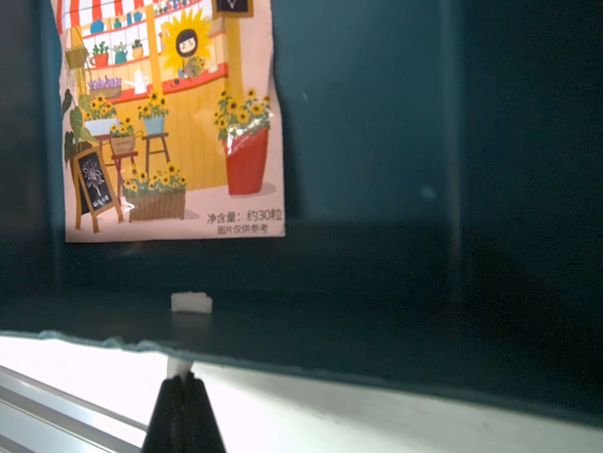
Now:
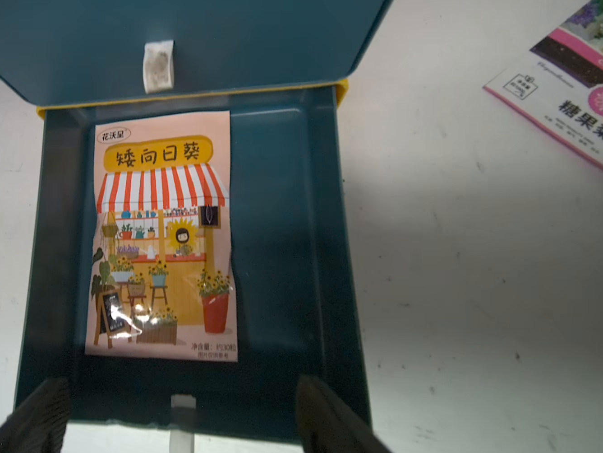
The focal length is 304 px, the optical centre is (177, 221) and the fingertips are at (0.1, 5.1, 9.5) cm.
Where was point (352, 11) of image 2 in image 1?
out of view
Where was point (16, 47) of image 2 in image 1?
out of view
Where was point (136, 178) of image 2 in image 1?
out of view
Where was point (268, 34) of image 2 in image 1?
out of view
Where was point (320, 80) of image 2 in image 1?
out of view
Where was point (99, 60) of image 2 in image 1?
out of view
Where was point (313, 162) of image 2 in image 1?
out of view
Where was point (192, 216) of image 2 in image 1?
[201, 2]
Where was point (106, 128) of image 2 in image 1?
out of view
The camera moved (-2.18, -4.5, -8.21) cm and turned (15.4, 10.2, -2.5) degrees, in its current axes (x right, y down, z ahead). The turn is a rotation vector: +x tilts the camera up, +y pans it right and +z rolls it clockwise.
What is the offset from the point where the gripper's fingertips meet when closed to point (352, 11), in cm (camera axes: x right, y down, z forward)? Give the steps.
Same point in image 1: out of view, so can't triangulate
Depth ≈ 12.0 cm
Right of the camera ≈ 6.9 cm
Down from the camera ≈ -7.7 cm
Offset = (right, down, depth) - fingertips = (6.9, -7.7, 12.0) - (0.1, 5.1, 9.5) = (6.8, -12.8, 2.5) cm
Between the fingers? no
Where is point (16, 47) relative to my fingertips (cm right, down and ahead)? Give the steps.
Same point in image 1: out of view, so can't triangulate
Depth ≈ 14.1 cm
Right of the camera ≈ -7.5 cm
Down from the camera ≈ -7.5 cm
Offset = (right, down, depth) - fingertips = (-7.5, -7.5, 14.1) - (0.1, 5.1, 9.5) = (-7.6, -12.6, 4.6) cm
Between the fingers? no
